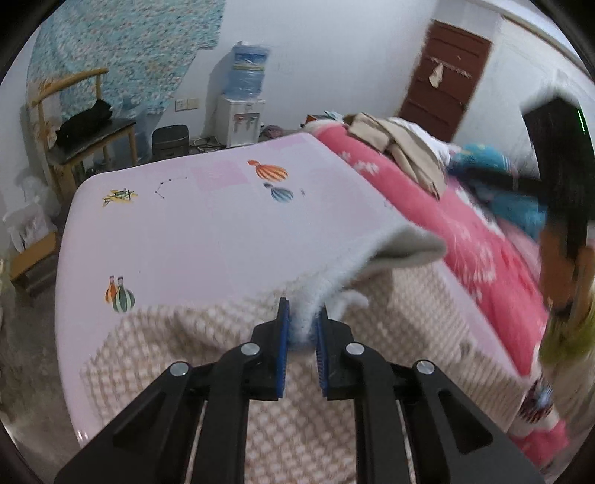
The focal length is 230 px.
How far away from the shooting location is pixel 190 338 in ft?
0.548

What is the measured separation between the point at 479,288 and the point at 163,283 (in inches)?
19.35

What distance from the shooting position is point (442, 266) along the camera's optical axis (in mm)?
327

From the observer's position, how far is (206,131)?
4.785ft

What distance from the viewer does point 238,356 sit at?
7.3 cm

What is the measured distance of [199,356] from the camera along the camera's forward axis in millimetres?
163

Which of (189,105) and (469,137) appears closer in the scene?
(189,105)

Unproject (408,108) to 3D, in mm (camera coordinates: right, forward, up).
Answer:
(1377, 2179, 1744)

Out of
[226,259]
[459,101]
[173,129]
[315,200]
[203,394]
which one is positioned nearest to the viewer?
[203,394]

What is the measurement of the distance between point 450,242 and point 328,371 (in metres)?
0.416

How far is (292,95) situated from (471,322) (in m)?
1.843

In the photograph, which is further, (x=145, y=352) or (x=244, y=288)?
(x=244, y=288)

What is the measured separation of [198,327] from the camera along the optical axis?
167 millimetres

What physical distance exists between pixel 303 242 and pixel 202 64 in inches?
61.00

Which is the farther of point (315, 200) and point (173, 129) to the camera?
point (173, 129)

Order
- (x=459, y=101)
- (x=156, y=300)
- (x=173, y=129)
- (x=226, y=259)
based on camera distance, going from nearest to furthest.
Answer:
(x=156, y=300)
(x=226, y=259)
(x=173, y=129)
(x=459, y=101)

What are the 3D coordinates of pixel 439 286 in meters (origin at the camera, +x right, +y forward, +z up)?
(0.198, 0.272, -0.049)

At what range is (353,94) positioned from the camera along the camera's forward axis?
1784 millimetres

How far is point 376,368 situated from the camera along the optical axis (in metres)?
0.067

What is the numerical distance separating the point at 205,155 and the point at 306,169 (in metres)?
0.216

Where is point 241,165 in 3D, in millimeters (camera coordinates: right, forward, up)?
(-108, 421, 168)

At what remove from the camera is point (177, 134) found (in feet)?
3.637

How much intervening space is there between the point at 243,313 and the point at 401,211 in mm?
363
